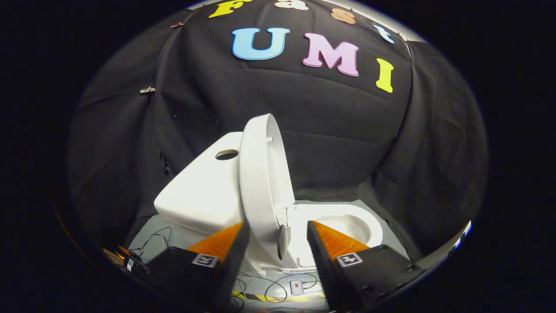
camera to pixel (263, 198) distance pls 14.7 cm
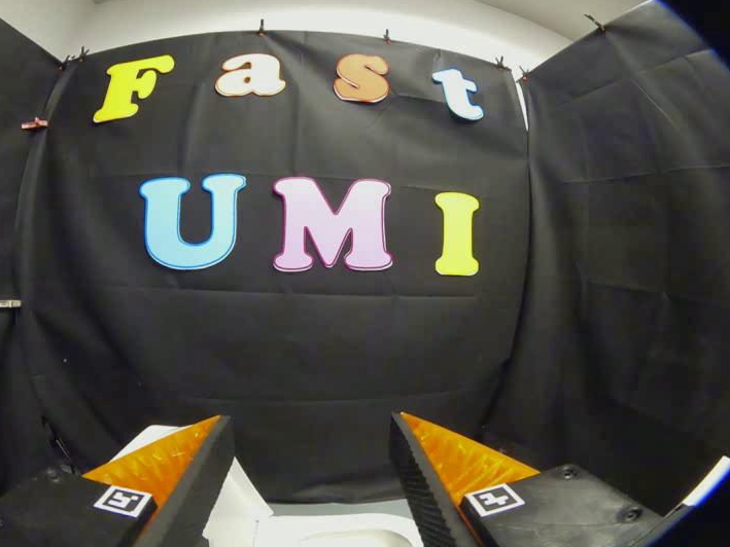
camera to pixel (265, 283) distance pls 93.1 cm
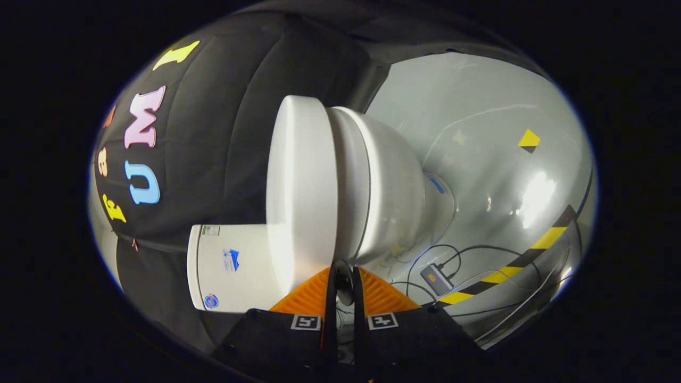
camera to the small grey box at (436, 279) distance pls 38.0 cm
